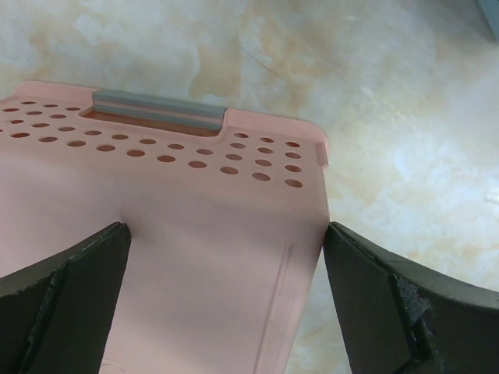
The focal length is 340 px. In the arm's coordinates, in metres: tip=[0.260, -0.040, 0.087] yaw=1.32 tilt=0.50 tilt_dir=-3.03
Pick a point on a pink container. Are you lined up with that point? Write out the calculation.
Pink container: at (33, 173)
Spot straight below the gripper: (224, 230)
Gap right in the picture ≈ -0.081 m
Gap up in the picture ≈ 0.025 m
Picture right, in the arm's axes = (cos(yaw), sin(yaw)) = (cos(1.32), sin(1.32)) = (0.248, 0.969)
Picture up, in the arm's axes = (-sin(yaw), cos(yaw)) = (-0.969, 0.248)
Move = gap right · picture right + gap up · picture up = -0.081 · (0.248, 0.969) + 0.025 · (-0.969, 0.248) = (-0.044, -0.072) m
Target = tip + move = (0.260, -0.040) + (-0.044, -0.072) = (0.216, -0.112) m
Distance to move = √((-0.044)² + (-0.072)²) = 0.084 m
Lined up (within 0.02 m)? 0.084 ≥ 0.02, so no
